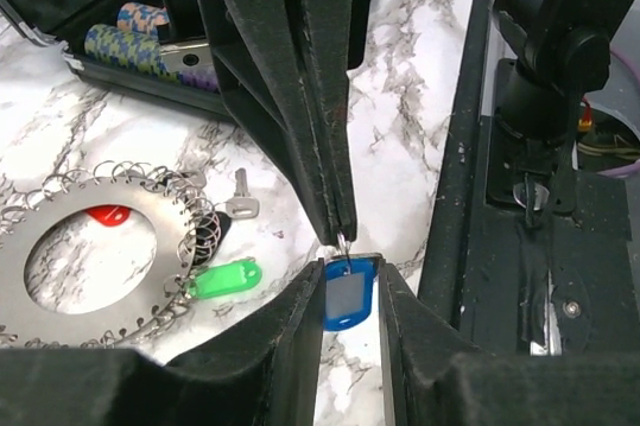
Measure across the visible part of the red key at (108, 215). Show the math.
Real span ≈ 2.8 cm
Endpoints: (90, 215), (128, 215)
Apparent span = 128 − 90 = 38 px
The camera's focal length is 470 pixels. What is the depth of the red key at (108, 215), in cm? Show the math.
Depth = focal length × real span / apparent span = 470 × 2.8 / 38 = 34.6 cm
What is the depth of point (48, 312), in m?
0.293
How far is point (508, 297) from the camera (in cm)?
32.4
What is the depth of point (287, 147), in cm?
16.3
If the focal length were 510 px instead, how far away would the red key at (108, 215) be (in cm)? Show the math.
Depth = focal length × real span / apparent span = 510 × 2.8 / 38 = 37.6 cm
